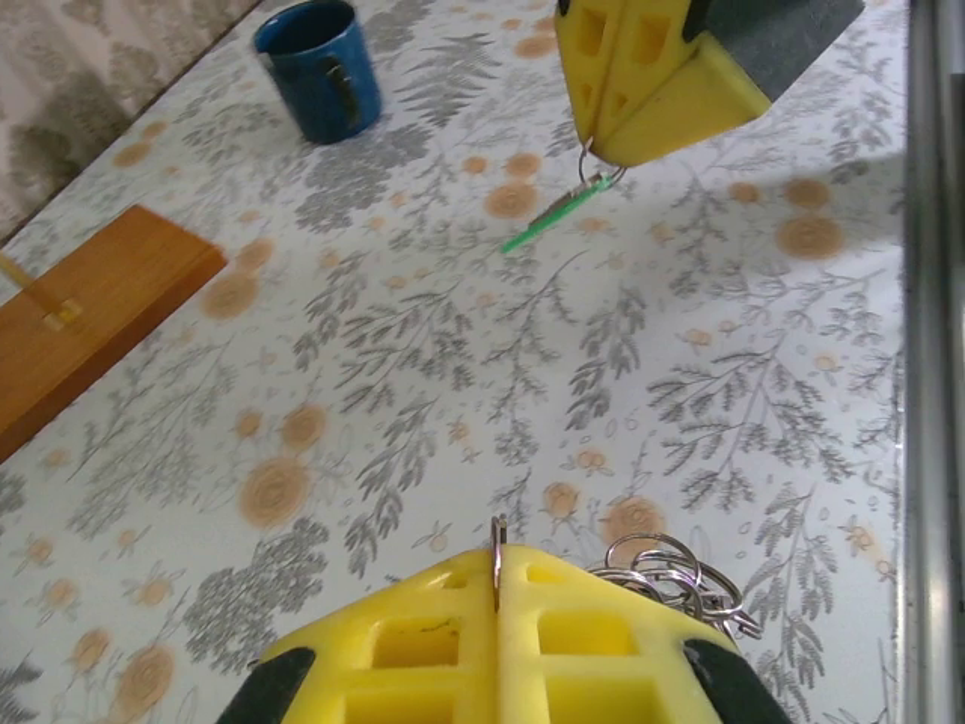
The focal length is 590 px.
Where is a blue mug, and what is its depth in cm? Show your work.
Position in the image: (336, 67)
Endpoints: (280, 92), (365, 49)
Size in the image = sqrt((365 - 280)^2 + (92 - 49)^2) = 95 px
True size: about 7.8 cm
Distance = focal length * true size / size in the image = 590 * 7.8 / 95 = 48.4 cm
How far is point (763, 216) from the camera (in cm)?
38.5
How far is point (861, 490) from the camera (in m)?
0.28
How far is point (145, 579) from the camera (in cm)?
31.7
